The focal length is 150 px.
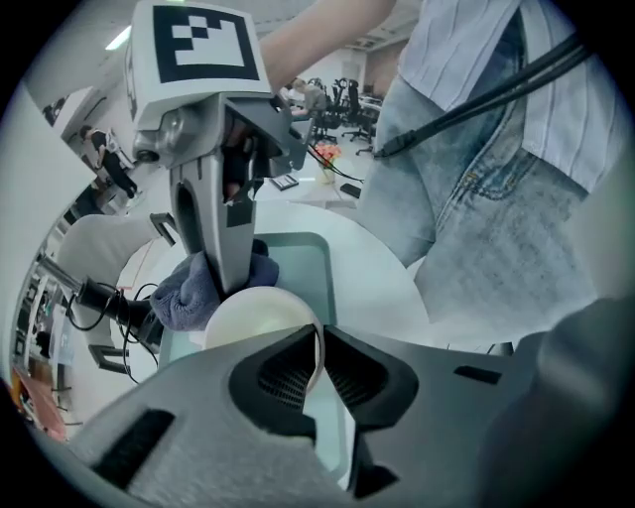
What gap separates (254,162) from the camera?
0.279 feet

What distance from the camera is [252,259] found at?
134mm

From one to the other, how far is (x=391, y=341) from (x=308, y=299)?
13.0 cm

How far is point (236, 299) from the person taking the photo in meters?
0.114

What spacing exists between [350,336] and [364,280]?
5.13 inches

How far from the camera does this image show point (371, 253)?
0.234m

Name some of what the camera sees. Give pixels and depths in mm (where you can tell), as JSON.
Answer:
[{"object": "tray", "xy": [303, 253], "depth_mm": 231}, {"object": "cloth", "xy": [179, 296]}, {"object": "mug", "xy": [252, 318], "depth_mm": 120}]

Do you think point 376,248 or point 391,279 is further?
point 376,248

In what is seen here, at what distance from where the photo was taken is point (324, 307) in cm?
18.5

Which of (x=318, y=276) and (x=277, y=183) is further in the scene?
(x=277, y=183)

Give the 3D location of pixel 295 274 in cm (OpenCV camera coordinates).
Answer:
(-3.2, 3.1, 21.1)

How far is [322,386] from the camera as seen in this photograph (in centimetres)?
13.0

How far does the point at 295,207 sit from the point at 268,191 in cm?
54.4

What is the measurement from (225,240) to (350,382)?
4.50 inches

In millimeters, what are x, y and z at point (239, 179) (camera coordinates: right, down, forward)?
(-49, -46, 82)

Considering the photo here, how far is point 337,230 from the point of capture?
0.850ft

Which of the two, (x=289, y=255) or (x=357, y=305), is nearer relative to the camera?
(x=357, y=305)

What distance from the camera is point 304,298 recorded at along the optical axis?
0.628ft
